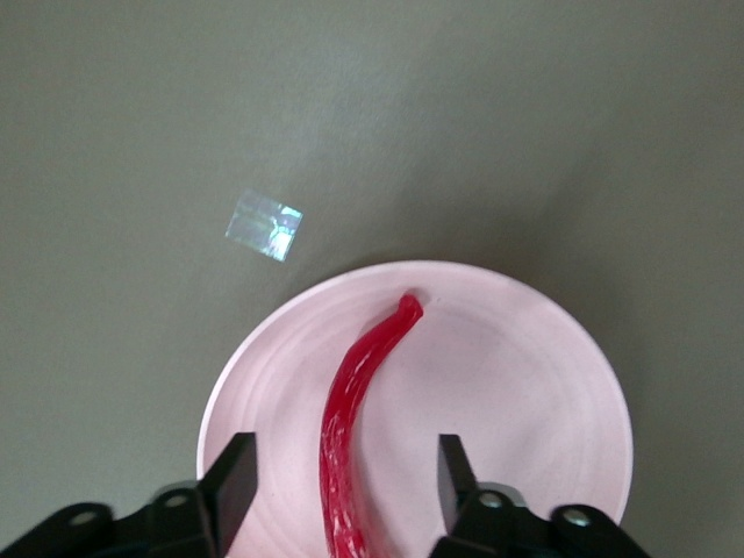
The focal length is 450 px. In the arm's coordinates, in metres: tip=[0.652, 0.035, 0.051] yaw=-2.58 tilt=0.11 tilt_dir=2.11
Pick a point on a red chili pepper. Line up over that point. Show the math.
Red chili pepper: at (336, 436)
Going straight down, the gripper lands at: (352, 404)
Offset right in the image ≈ -0.008 m
Offset up in the image ≈ -0.015 m
Image right, in the arm's axes = (cos(yaw), sin(yaw)) = (cos(-2.58), sin(-2.58)) = (-0.846, -0.533)
Image up, in the arm's axes = (-sin(yaw), cos(yaw)) = (0.533, -0.846)
Move = offset right · image right + offset up · image up = -0.008 · (-0.846, -0.533) + (-0.015) · (0.533, -0.846) = (-0.001, 0.017) m
Goal = tip + move = (0.652, 0.035) + (-0.001, 0.017) = (0.651, 0.052) m
Distance to move = √((-0.001)² + 0.017²) = 0.017 m
Lined up before moving (within 0.02 m)? 0.017 < 0.02, so yes
